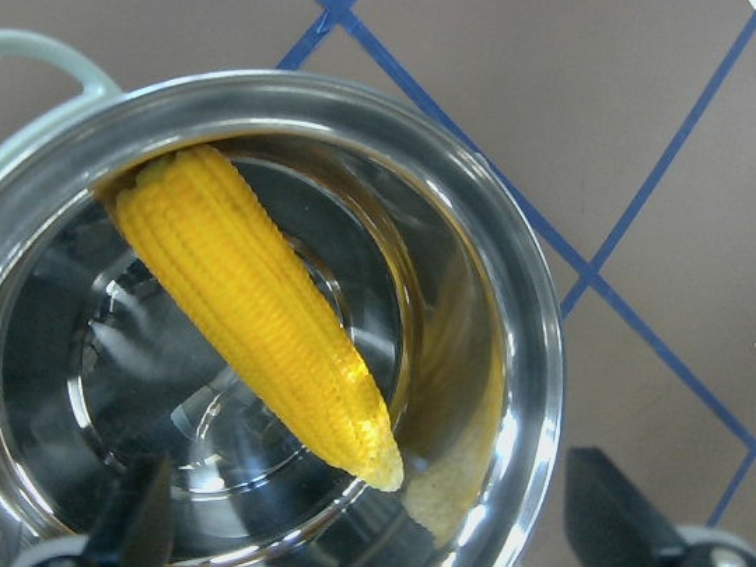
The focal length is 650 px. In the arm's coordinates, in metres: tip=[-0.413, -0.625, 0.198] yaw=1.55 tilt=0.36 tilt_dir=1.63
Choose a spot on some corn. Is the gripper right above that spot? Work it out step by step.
Corn: at (191, 217)
Going straight down, the gripper lands at: (248, 358)
Gap right in the picture ≈ -0.022 m
Gap up in the picture ≈ 0.058 m
Picture right, in the arm's axes = (cos(yaw), sin(yaw)) = (cos(1.55), sin(1.55)) = (0.021, 1.000)
Picture up, in the arm's axes = (-sin(yaw), cos(yaw)) = (-1.000, 0.021)
Move = gap right × picture right + gap up × picture up = -0.022 × (0.021, 1.000) + 0.058 × (-1.000, 0.021) = (-0.058, -0.021) m
Target = tip + move = (-0.413, -0.625) + (-0.058, -0.021) = (-0.471, -0.646) m
Length of the move = √((-0.058)² + (-0.021)²) = 0.062 m
Lined up (within 0.02 m)? 0.062 ≥ 0.02, so no
